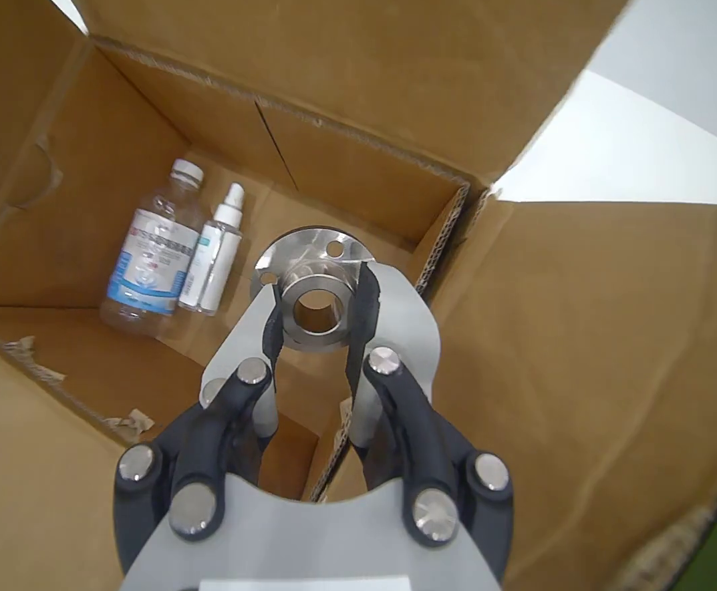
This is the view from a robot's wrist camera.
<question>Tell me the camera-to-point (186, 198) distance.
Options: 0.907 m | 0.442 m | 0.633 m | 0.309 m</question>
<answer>0.309 m</answer>
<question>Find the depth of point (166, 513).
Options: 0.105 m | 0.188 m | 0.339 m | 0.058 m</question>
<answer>0.058 m</answer>
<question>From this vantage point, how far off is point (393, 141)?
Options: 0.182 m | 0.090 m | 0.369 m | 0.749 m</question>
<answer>0.182 m</answer>
